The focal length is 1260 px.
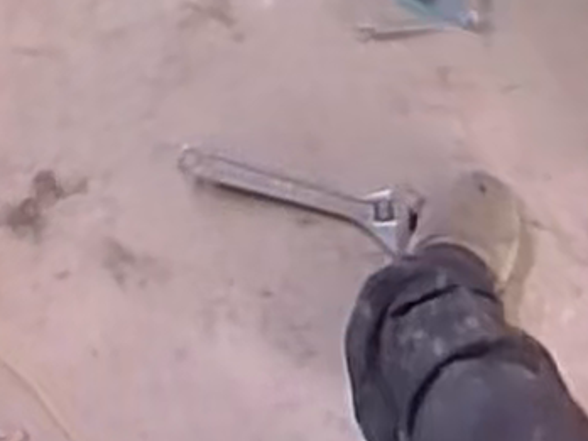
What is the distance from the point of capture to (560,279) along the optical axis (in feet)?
4.647

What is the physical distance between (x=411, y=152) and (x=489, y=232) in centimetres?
14.8

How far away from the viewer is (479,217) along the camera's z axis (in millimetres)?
1340

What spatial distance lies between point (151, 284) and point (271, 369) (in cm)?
16.6

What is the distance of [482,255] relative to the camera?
52.98 inches

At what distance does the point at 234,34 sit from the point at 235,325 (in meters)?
0.328

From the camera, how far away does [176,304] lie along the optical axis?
4.721 feet

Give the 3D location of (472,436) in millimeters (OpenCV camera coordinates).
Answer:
(143, 175, 1036)

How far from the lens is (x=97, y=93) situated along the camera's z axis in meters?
1.429

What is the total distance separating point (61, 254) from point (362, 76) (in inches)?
15.75

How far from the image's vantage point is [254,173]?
1.384 metres

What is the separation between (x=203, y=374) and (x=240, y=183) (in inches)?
8.93

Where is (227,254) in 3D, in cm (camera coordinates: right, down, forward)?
(-7.5, 3.8, 142.0)

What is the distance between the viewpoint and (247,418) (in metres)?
1.446

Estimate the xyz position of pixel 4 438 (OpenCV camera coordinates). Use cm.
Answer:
(-33.9, 25.5, 145.7)

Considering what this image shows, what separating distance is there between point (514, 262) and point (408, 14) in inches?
11.63

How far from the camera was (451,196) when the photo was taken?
135.1cm

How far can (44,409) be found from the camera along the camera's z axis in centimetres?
145.5
